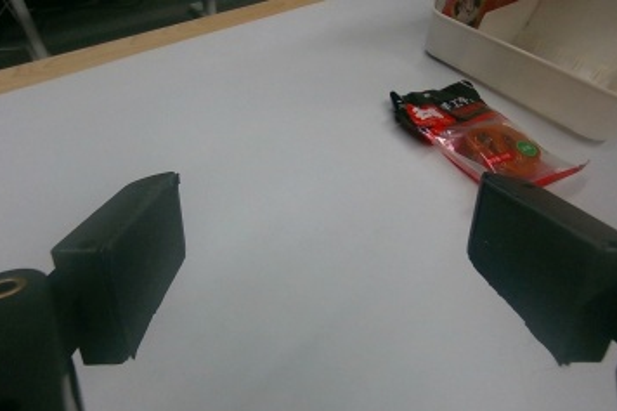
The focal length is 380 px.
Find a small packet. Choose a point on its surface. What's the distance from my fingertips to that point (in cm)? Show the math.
Where the fingertips would meet: at (320, 192), depth ~ 10.8 cm
Small packet: at (448, 117), depth ~ 35.0 cm
Ahead = object depth - fingertip depth = 35.0 - 10.8 = 24.2 cm
Right of the fingertips ~ 13.0 cm
Down from the fingertips ~ -8.1 cm
Total distance = sqrt(ahead**2 + right**2 + down**2) = sqrt(24.2**2 + 13.0**2 + (-8.1)**2) = 28.6 cm
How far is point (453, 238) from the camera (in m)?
0.268
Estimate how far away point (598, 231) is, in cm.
7.1
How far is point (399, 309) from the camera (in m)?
0.229
